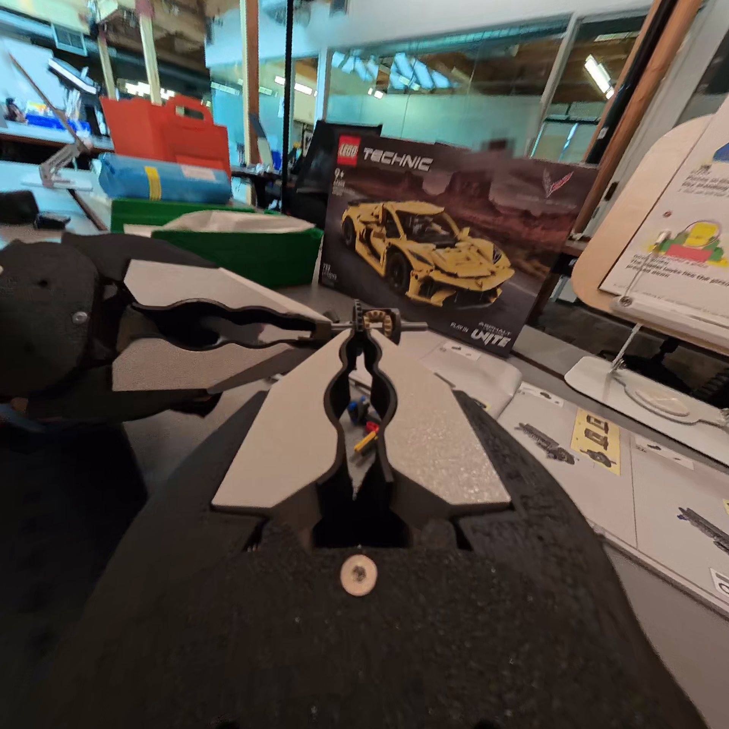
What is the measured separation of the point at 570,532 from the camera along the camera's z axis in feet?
0.194

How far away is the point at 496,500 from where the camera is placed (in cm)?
6.5

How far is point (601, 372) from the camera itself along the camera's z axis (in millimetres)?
500

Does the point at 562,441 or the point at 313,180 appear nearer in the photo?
the point at 562,441

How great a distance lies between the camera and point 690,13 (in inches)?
65.69

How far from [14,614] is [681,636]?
0.362 meters

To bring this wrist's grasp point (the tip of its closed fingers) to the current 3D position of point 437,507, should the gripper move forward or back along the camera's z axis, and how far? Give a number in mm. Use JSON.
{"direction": "back", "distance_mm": 88}

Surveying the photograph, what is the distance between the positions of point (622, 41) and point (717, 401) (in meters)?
3.633

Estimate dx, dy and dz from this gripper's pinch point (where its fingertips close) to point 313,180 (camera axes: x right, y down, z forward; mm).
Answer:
(-259, -911, 1391)

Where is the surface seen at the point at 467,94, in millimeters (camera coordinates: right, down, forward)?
(1214, -3182, 3603)

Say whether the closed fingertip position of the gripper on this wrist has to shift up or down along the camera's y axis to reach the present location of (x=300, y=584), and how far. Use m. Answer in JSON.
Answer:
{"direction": "down", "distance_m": 0.050}

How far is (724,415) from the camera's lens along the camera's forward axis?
16.34 inches

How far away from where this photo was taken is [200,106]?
1.121 m

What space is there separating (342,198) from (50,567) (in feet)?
1.813

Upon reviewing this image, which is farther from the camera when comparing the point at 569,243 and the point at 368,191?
the point at 569,243

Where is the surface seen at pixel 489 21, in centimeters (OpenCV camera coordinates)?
(130.8, -359.7, 320.7)

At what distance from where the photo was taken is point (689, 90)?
2.423 m

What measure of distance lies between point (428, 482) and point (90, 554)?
0.192 meters

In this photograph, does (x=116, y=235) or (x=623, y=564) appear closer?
(x=116, y=235)

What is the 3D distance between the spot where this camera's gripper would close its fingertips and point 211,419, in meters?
0.195

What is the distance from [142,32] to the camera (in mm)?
4637

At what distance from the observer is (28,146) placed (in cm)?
222.2

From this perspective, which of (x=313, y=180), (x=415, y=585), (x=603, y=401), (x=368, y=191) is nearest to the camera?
(x=415, y=585)

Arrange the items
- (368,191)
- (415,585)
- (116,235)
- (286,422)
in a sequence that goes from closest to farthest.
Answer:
(415,585) < (286,422) < (116,235) < (368,191)

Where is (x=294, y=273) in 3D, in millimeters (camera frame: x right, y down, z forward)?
(-131, -172, 575)

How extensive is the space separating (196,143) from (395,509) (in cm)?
149.8

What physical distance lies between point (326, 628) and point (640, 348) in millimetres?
3363
